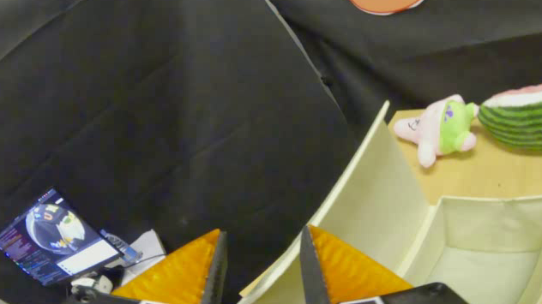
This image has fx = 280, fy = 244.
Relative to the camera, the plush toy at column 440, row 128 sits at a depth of 57.7cm.
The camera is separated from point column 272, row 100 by 101.4cm.
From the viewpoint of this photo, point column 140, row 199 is 93.4cm away.
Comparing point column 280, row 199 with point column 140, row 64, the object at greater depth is point column 280, row 199.
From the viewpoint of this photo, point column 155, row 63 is 83.7cm away.
